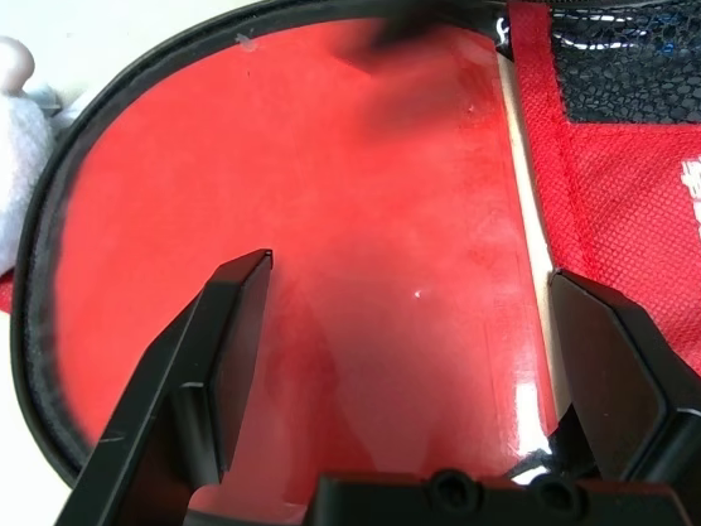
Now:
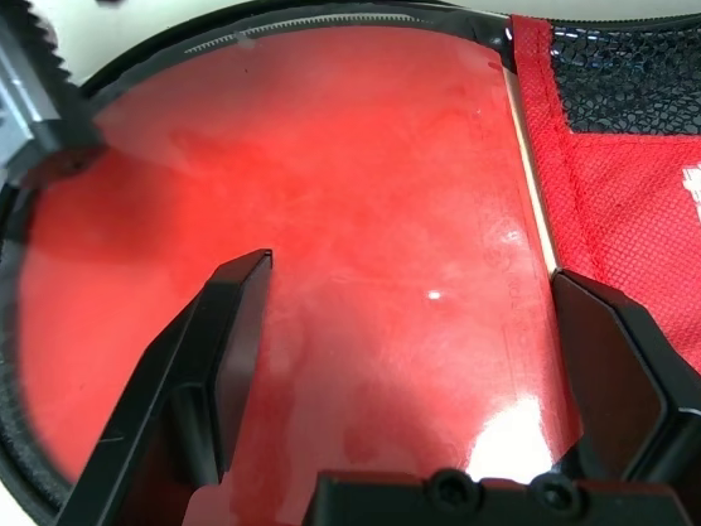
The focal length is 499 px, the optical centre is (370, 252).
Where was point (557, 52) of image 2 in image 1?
[558, 35]
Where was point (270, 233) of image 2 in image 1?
[270, 233]
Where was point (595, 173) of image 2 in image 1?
[591, 166]
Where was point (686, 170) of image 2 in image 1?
[685, 164]
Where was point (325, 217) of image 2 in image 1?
[323, 218]
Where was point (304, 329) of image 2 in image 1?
[304, 327]
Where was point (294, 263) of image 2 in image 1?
[294, 263]
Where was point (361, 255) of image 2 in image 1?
[357, 255]
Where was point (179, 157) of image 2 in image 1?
[185, 160]
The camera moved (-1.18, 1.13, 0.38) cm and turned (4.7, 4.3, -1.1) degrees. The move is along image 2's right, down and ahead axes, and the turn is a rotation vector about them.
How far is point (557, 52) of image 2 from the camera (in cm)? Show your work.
Same point in image 1: (558, 35)
Lens distortion: small
Without the rotation = (558, 35) rotated by (-4.7, -4.3, 1.1) degrees = (515, 90)
Parallax in x = 515 - 557 = -42 px
Pixels from centre = 515 - 370 = 145 px
Depth = (focal length * move right - pixels from centre * move ahead) / parallax = (499 * (-1.18) - 145 * 0.38) / (-42) = (-588.82 - 55.1) / (-42) = -643.92 / (-42) = 15.3 cm
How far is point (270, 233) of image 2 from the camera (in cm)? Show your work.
Same point in image 1: (270, 233)
Lens distortion: small
Without the rotation = (270, 233) rotated by (-4.7, -4.3, 1.1) degrees = (230, 272)
Parallax in x = 230 - 270 = -40 px
Pixels from centre = 230 - 370 = -140 px
Depth = (focal length * move right - pixels from centre * move ahead) / parallax = (499 * (-1.18) - (-140) * 0.38) / (-40) = (-588.82 - (-53.2)) / (-40) = -535.62 / (-40) = 13.4 cm
